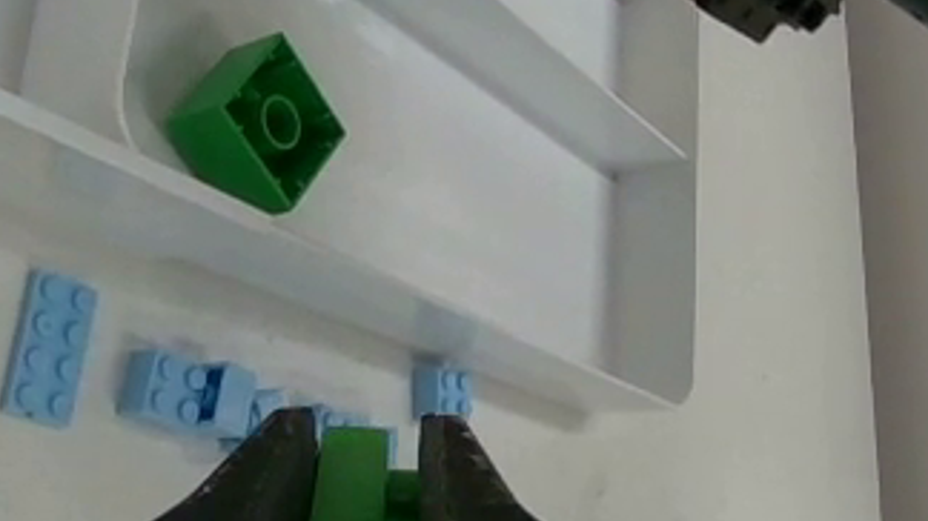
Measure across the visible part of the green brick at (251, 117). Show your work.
Actual size ≈ 3.5 cm
Edge pixels: (206, 75), (315, 176)
Size in the image = sqrt((315 - 206)^2 + (176 - 75)^2) = 149 px
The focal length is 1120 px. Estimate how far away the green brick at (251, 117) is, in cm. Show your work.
Depth = focal length * actual size / size in the image = 1120 * 3.5 / 149 = 26.3 cm
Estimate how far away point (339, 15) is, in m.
0.325
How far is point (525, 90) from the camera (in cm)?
39.0
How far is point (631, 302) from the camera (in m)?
0.432
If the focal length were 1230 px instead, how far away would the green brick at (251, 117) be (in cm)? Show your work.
Depth = focal length * actual size / size in the image = 1230 * 3.5 / 149 = 28.9 cm
